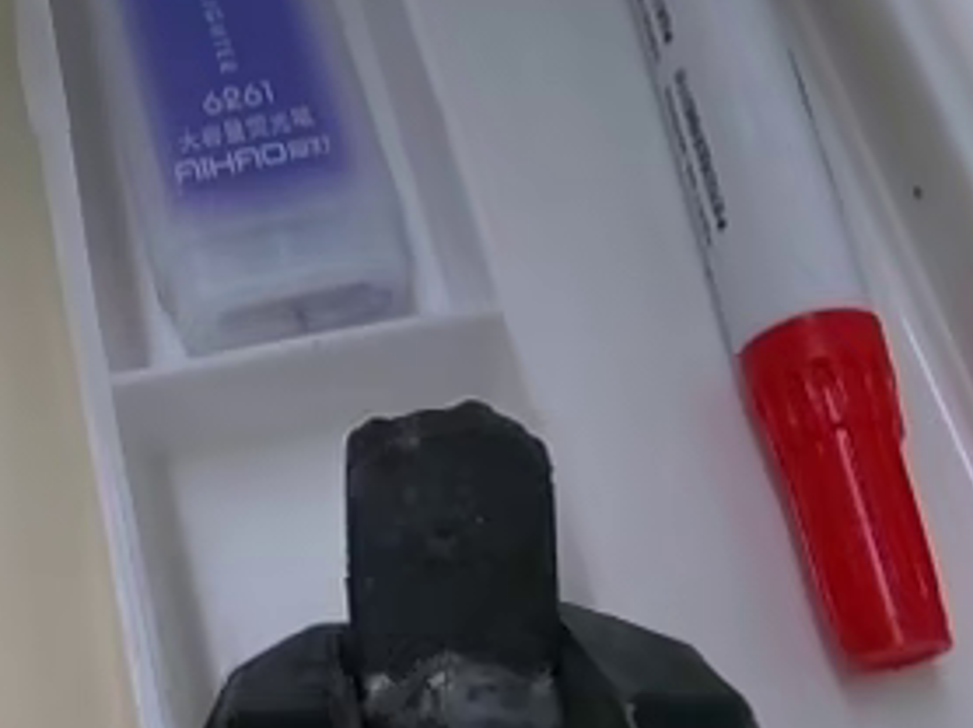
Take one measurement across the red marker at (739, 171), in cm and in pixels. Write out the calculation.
Physical span ≈ 1.4 cm
Edge pixels: (687, 187), (821, 147)
Apparent span = √((821 - 687)² + (187 - 147)²) = 140 px
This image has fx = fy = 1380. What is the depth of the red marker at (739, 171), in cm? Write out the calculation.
Distance = focal length × physical span / apparent span = 1380 × 1.4 / 140 = 13.8 cm
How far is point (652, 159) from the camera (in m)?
0.15
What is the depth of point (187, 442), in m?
0.14
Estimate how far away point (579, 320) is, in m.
0.14
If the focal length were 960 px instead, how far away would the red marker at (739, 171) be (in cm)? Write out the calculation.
Distance = focal length × physical span / apparent span = 960 × 1.4 / 140 = 9.6 cm
